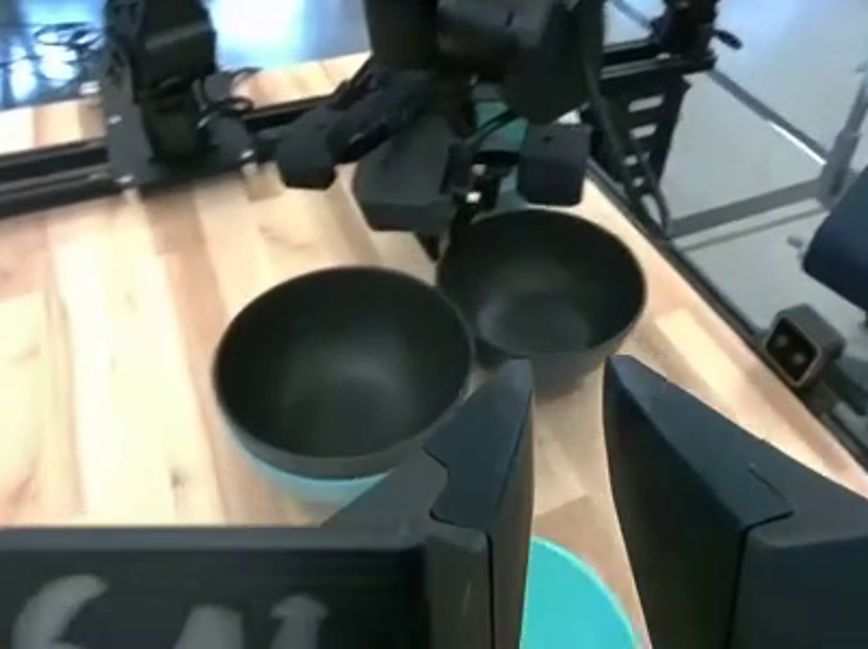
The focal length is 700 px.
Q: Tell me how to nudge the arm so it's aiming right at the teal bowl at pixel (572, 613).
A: 25 mm to the right; 227 mm down
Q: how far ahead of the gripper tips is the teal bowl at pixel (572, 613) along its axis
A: 174 mm
